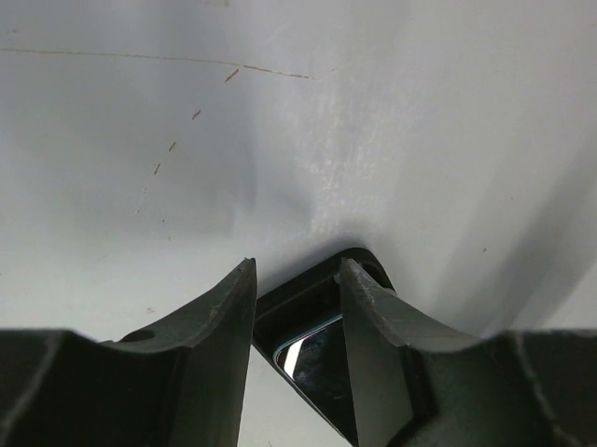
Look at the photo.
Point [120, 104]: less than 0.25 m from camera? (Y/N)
Y.
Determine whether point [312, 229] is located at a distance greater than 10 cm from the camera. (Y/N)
Y.
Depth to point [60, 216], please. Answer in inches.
About 5.6 in.
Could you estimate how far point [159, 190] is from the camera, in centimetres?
About 14.6 cm.
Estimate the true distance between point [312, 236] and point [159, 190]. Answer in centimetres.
About 7.0 cm.
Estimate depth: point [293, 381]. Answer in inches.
About 7.9 in.
